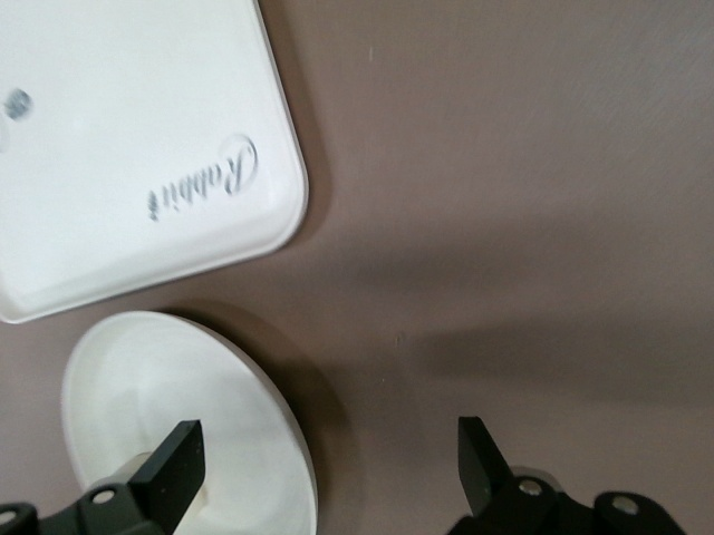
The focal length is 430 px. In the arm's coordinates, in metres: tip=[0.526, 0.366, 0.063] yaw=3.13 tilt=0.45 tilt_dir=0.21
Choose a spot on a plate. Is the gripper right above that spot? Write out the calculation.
Plate: at (156, 401)
Spot straight below the gripper: (389, 362)
Error right in the image ~ -0.168 m
Error up in the image ~ -0.056 m
Image right, in the arm's axes = (cos(yaw), sin(yaw)) = (cos(3.13), sin(3.13)) = (-1.000, 0.012)
Image up, in the arm's axes = (-sin(yaw), cos(yaw)) = (-0.012, -1.000)
Move = error right * image right + error up * image up = -0.168 * (-1.000, 0.012) + (-0.056) * (-0.012, -1.000) = (0.169, 0.054) m
Goal = tip + move = (0.526, 0.366) + (0.169, 0.054) = (0.695, 0.420) m
Length of the move = sqrt(0.169**2 + 0.054**2) = 0.177 m
Lined up (within 0.02 m)? 0.177 >= 0.02, so no
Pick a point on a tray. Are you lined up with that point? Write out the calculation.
Tray: at (113, 167)
Spot straight below the gripper: (389, 362)
Error right in the image ~ -0.178 m
Error up in the image ~ 0.101 m
Image right, in the arm's axes = (cos(yaw), sin(yaw)) = (cos(3.13), sin(3.13)) = (-1.000, 0.012)
Image up, in the arm's axes = (-sin(yaw), cos(yaw)) = (-0.012, -1.000)
Move = error right * image right + error up * image up = -0.178 * (-1.000, 0.012) + 0.101 * (-0.012, -1.000) = (0.177, -0.103) m
Goal = tip + move = (0.526, 0.366) + (0.177, -0.103) = (0.703, 0.263) m
Length of the move = sqrt(0.177**2 + (-0.103)**2) = 0.205 m
Lined up (within 0.02 m)? 0.205 >= 0.02, so no
